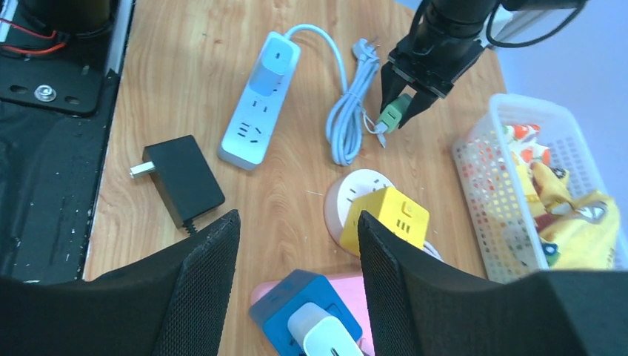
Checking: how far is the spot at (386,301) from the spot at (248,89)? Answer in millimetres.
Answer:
Around 296 mm.
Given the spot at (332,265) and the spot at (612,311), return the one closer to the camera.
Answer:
The spot at (612,311).
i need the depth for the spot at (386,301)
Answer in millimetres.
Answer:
Around 89 mm.
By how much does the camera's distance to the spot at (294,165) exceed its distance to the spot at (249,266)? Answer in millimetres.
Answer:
Around 61 mm.
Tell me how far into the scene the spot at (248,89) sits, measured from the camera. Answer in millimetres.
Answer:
Around 341 mm.
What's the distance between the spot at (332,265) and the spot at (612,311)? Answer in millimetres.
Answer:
Around 337 mm.
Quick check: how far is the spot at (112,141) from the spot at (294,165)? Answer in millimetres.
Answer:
Around 183 mm.
